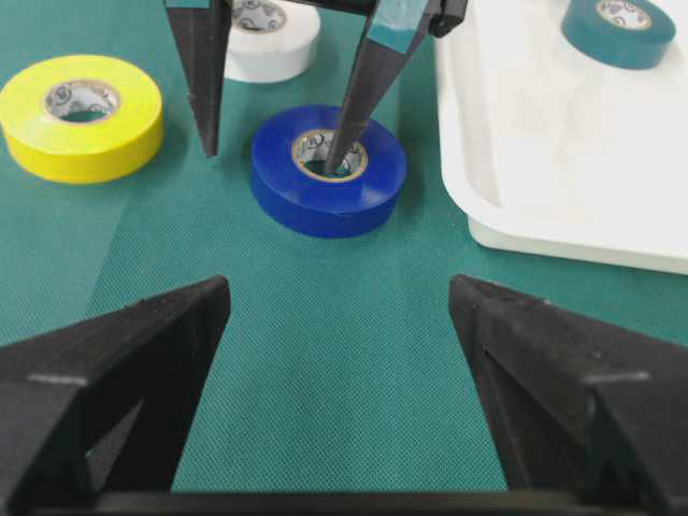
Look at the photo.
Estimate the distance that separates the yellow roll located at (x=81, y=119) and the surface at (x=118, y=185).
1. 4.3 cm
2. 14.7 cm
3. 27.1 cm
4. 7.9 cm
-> 1
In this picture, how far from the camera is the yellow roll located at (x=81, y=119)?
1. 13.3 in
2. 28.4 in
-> 1
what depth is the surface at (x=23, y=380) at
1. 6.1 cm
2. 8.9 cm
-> 2
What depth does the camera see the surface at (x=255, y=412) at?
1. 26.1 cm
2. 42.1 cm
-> 1
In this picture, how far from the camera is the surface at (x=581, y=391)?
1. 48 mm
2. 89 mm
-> 2
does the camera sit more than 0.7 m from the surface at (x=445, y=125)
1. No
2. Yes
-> 1
